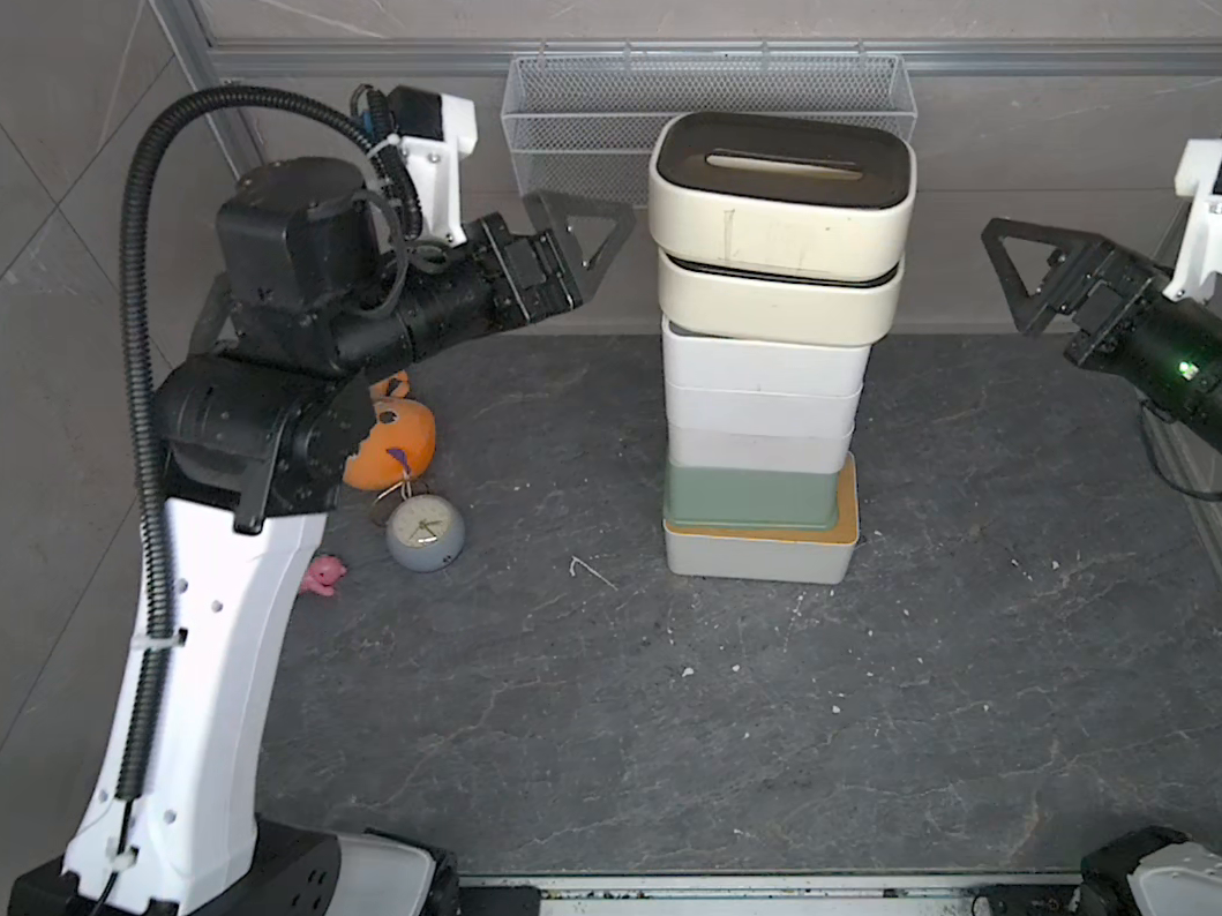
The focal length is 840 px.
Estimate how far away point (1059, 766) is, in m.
0.848
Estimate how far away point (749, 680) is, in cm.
90.5
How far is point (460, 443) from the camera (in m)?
1.115
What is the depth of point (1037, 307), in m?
0.475
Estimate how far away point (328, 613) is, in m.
0.958
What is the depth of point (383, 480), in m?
1.000
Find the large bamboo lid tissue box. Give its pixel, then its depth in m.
(779, 555), 0.961 m
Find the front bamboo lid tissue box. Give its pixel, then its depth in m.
(697, 413), 0.781 m
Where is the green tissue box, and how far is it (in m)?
(695, 495), 0.885 m
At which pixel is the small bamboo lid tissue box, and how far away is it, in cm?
(720, 449), 82.7 cm
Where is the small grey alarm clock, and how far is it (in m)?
(425, 531), 0.969 m
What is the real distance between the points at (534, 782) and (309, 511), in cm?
55.0
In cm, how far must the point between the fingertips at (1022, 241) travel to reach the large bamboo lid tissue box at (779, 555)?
50.8
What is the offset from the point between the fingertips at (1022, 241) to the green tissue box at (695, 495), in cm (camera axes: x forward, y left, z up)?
33.1, 21.6, -20.3
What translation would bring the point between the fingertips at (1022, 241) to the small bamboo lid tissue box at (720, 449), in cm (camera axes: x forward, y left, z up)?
27.3, 19.1, -15.1
